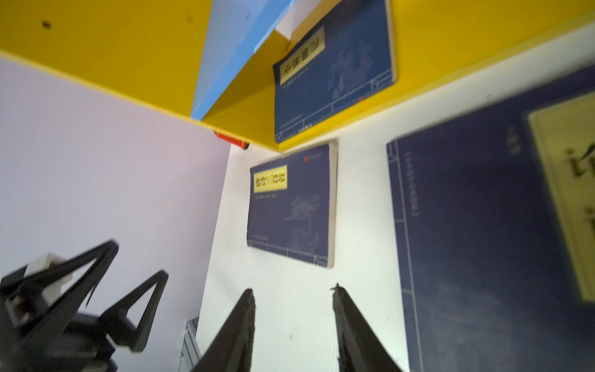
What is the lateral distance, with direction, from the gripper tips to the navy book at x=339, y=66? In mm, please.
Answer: 52 mm right
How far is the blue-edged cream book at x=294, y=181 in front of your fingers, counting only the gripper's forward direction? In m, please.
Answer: 0.191 m
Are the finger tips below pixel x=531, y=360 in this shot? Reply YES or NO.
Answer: NO
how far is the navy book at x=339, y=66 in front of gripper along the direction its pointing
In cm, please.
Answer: 20.1 cm
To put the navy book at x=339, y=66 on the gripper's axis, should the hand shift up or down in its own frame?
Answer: up
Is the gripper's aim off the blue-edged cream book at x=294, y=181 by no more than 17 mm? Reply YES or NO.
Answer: NO
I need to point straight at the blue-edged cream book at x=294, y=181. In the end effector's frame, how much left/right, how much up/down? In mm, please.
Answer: 1 mm right; 38 mm down
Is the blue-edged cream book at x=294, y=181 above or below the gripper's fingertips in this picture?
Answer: above
